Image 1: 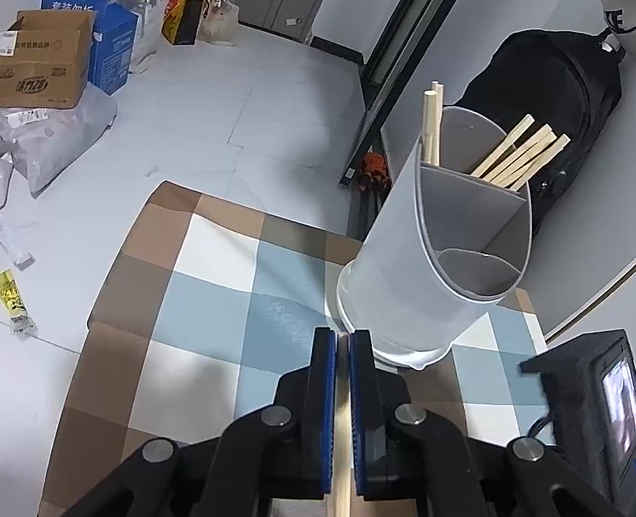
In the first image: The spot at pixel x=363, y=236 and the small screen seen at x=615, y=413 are 90.9 centimetres apart.
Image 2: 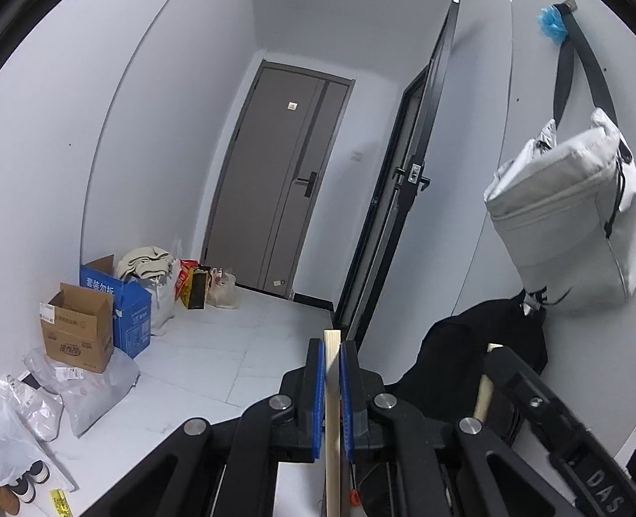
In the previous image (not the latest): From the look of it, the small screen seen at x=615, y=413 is 10.8 centimetres from the camera.
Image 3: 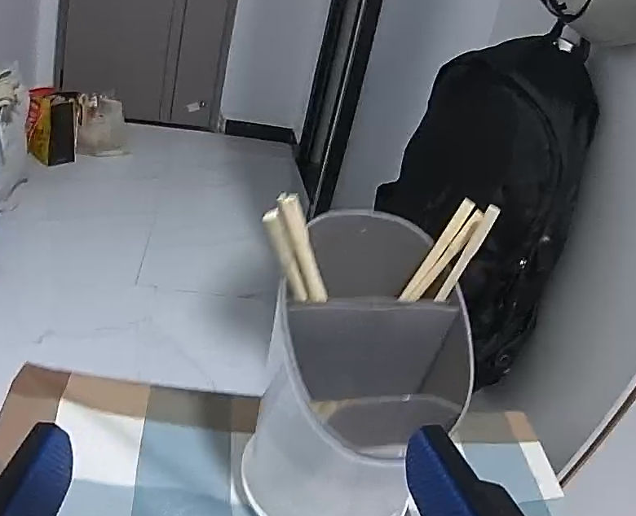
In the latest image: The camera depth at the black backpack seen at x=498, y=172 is 45.8 centimetres.
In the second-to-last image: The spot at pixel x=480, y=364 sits 29.3 centimetres from the camera.
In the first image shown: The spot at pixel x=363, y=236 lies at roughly 100.9 centimetres from the camera.
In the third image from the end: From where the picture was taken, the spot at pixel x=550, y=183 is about 43.0 centimetres away.
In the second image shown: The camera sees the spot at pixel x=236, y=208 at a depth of 216.0 centimetres.
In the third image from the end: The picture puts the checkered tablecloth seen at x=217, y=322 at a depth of 25.6 centimetres.
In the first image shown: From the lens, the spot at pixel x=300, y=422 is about 7.8 centimetres away.
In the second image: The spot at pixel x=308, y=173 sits 211.9 centimetres from the camera.
